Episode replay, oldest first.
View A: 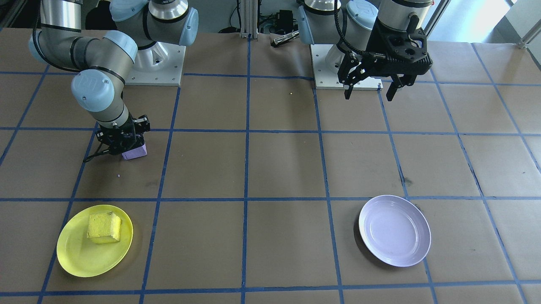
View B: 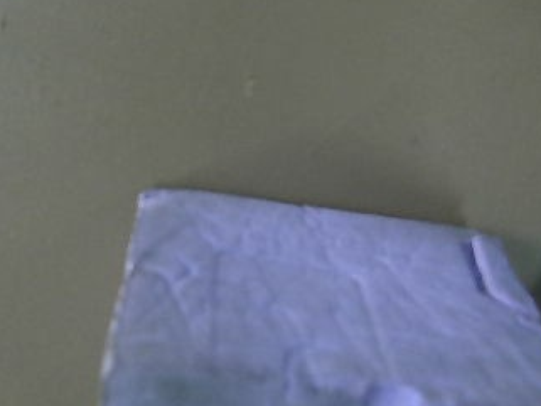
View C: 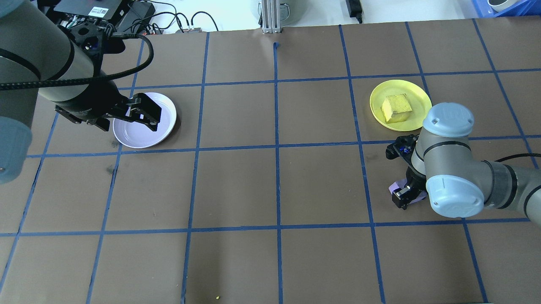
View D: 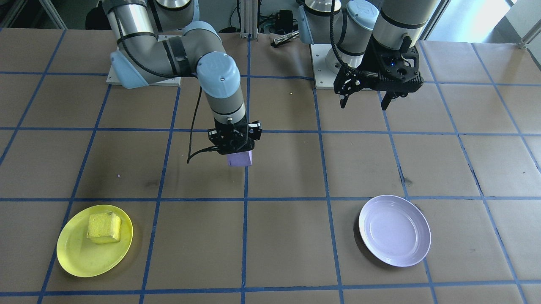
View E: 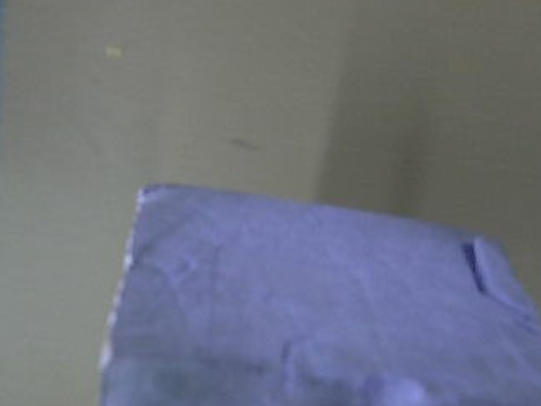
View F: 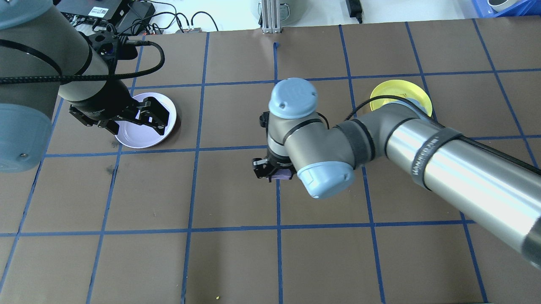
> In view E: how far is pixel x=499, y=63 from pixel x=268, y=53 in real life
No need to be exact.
6 cm
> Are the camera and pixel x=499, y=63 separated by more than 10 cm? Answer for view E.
yep
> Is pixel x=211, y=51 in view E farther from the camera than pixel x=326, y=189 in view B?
yep
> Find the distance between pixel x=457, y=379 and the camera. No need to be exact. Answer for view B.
10 cm
